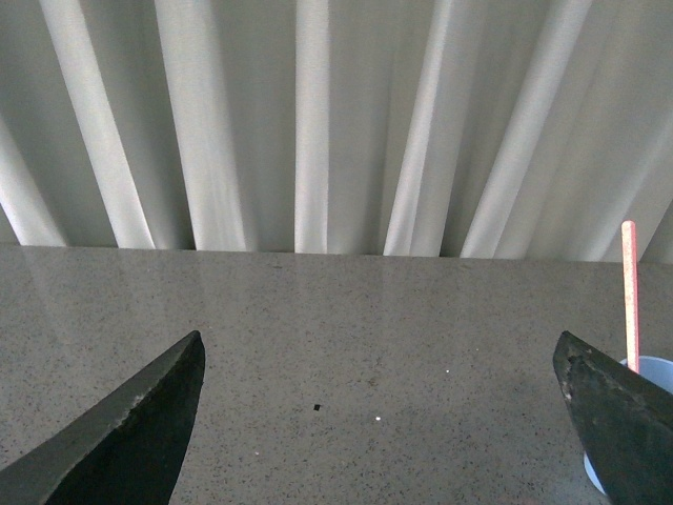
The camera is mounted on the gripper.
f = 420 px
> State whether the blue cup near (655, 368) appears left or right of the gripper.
From what I can see, right.
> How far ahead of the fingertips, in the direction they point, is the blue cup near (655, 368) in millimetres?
Close to 159 mm.
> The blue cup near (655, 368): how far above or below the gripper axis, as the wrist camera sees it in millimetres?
Offset is 166 mm down.
